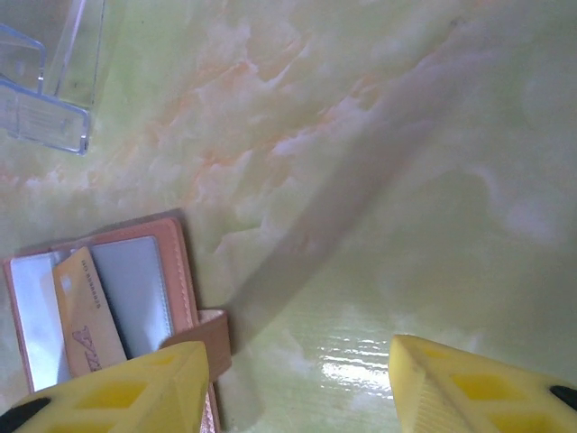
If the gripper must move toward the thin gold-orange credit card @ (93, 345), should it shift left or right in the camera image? Left
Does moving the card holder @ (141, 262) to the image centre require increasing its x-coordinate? Yes
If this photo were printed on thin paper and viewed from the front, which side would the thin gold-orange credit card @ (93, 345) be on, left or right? Left
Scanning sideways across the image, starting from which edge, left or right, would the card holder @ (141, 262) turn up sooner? Left
